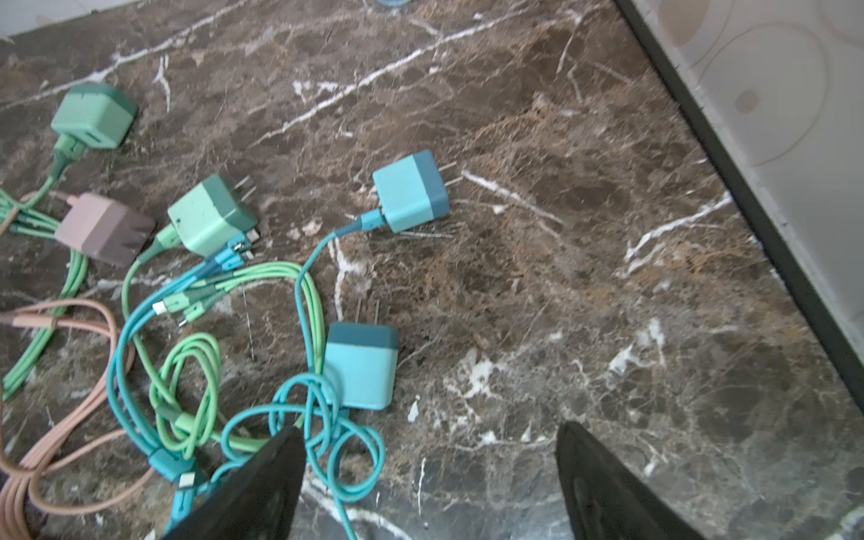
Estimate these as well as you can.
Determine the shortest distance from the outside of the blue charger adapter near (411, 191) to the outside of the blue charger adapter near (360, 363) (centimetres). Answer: 6.2 centimetres.
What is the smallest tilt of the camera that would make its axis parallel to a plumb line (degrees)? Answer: 17 deg.
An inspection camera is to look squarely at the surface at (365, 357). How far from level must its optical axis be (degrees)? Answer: 86 deg.
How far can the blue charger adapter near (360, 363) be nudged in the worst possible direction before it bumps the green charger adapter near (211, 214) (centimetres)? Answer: 10.2 centimetres.
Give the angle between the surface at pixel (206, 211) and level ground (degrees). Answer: 3 deg.
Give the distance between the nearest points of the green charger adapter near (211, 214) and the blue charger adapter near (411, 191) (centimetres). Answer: 8.8 centimetres.
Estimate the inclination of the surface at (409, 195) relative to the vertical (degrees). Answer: 85 deg.
